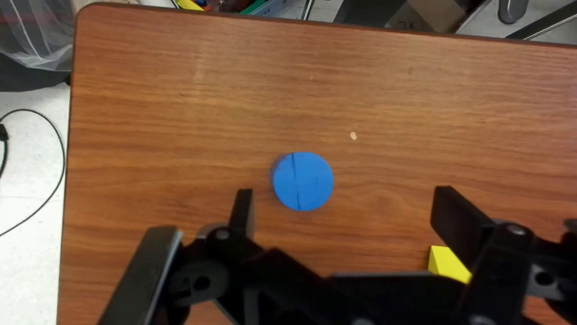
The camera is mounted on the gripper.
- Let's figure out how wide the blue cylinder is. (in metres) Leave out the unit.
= 0.032
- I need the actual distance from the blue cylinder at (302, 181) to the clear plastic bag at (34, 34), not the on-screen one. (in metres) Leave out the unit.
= 0.954
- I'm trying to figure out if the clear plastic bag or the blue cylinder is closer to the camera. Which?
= blue cylinder
